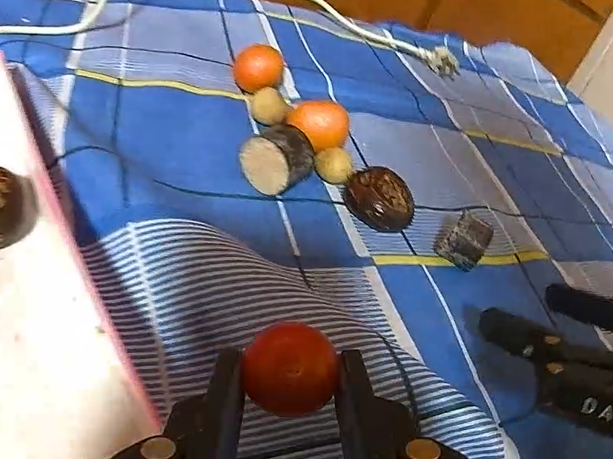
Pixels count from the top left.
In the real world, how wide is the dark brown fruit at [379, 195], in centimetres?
4.4 centimetres.

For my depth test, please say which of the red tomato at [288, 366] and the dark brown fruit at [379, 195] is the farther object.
The dark brown fruit.

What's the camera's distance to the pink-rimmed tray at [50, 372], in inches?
5.9 inches.

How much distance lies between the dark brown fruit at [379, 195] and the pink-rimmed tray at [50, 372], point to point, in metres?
0.197 metres.

